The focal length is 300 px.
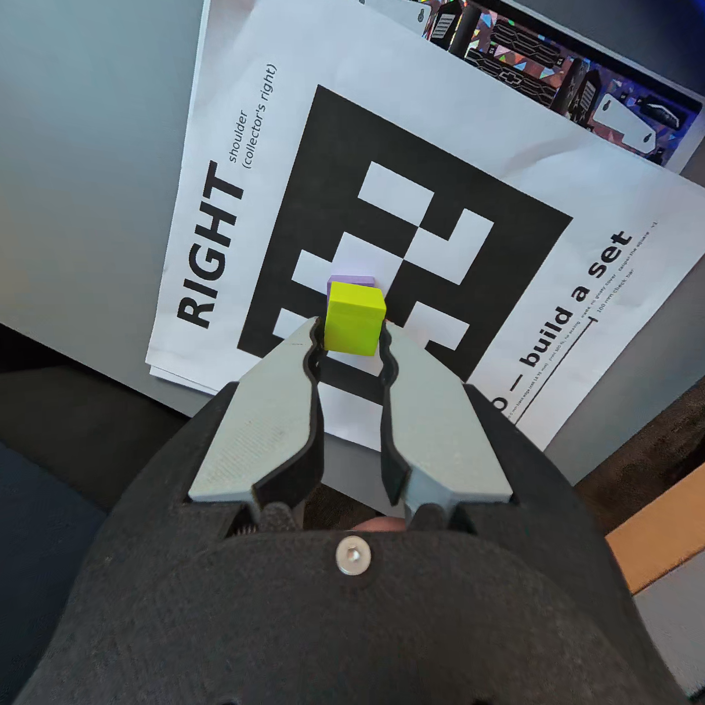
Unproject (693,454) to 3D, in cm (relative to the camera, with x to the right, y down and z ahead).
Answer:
(102.3, 30.6, 88.8)

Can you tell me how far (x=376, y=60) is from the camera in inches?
5.59

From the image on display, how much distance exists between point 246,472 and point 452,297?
15.4 cm

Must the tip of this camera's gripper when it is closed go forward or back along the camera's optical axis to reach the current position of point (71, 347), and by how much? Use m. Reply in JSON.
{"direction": "forward", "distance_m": 0.044}

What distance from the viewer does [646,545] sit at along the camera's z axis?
178 mm

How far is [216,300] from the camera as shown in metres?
0.18

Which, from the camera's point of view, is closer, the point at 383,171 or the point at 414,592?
the point at 414,592

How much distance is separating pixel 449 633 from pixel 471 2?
8.79 inches

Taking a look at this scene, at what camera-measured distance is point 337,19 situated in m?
0.14

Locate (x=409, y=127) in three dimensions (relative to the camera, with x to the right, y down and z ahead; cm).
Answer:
(2.9, -11.5, 15.1)

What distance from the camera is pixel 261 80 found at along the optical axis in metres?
0.14

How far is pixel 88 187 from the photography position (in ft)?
0.54

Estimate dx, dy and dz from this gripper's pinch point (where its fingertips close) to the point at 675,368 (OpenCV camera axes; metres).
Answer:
(0.212, 0.025, 0.041)

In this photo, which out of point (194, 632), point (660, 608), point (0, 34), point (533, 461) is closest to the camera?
point (194, 632)

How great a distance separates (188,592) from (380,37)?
0.21 meters

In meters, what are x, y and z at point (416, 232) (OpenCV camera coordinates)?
(0.036, -0.068, 0.168)

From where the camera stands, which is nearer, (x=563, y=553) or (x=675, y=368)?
(x=563, y=553)

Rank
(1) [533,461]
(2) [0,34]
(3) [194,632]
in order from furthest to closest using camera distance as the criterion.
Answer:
(2) [0,34] > (1) [533,461] > (3) [194,632]

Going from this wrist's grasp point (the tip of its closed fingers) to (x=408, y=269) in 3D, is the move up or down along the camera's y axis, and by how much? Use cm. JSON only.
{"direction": "up", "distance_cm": 3.5}

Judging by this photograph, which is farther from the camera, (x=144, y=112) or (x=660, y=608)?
(x=660, y=608)

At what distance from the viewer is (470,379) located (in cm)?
19.9

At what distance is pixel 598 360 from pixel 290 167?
222 millimetres

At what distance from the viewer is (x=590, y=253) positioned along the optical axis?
6.70 inches

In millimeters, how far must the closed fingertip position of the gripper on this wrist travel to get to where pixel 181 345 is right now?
120

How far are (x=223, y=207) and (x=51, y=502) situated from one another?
0.19m

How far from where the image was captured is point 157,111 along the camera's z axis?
5.94 inches

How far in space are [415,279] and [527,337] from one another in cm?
8.2
